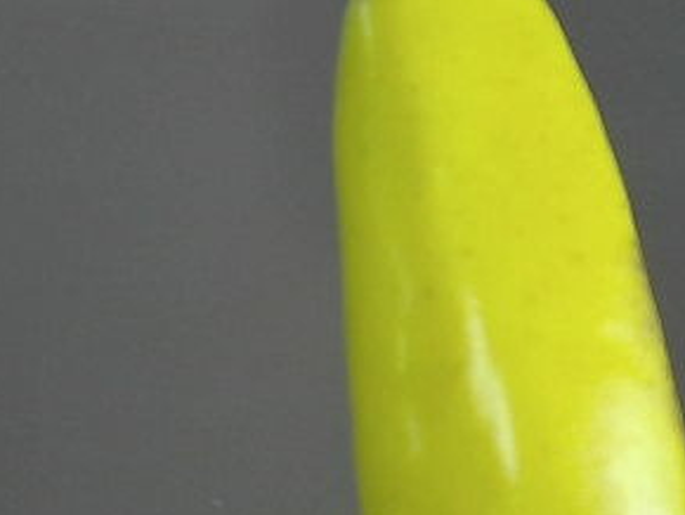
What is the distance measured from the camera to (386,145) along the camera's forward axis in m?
0.135

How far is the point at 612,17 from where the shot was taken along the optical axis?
357mm

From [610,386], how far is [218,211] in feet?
0.976

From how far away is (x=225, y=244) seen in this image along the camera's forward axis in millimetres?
403

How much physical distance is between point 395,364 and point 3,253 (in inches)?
13.33

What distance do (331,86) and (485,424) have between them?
0.286 meters

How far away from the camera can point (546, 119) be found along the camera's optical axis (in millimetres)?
133

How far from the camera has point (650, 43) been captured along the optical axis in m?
0.352

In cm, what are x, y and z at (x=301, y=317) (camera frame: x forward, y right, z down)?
(39.2, -1.4, 2.1)

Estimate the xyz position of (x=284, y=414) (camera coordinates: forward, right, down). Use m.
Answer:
(0.393, -0.020, 0.056)

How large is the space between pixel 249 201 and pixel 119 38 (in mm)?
82

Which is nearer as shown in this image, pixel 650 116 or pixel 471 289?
pixel 471 289

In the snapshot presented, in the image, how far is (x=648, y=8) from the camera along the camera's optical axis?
35.3 cm

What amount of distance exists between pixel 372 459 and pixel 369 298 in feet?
0.062

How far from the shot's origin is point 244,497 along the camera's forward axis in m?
0.397

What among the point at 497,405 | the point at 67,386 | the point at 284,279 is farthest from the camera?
the point at 67,386

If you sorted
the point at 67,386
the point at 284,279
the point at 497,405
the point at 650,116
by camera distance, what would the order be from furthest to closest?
the point at 67,386, the point at 284,279, the point at 650,116, the point at 497,405

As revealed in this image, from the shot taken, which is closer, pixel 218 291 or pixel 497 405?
pixel 497 405

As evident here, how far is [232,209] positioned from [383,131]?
10.64 inches

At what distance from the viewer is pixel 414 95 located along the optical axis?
13.5 centimetres

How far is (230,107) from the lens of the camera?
0.404m

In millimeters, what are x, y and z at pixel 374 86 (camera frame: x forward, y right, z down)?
(140, 4, -22)

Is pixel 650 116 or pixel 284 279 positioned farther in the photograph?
pixel 284 279
